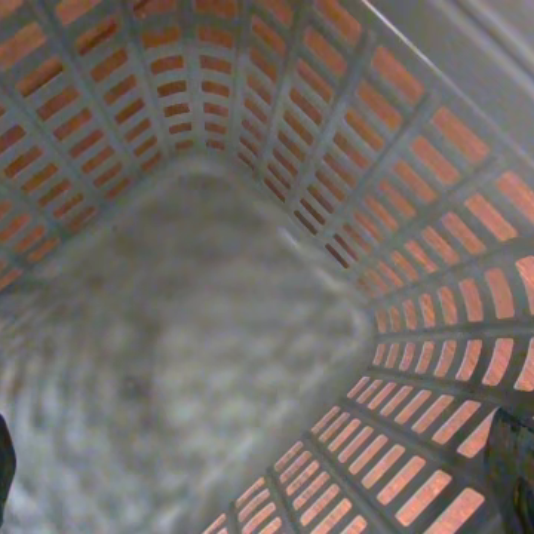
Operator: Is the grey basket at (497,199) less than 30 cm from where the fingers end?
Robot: yes
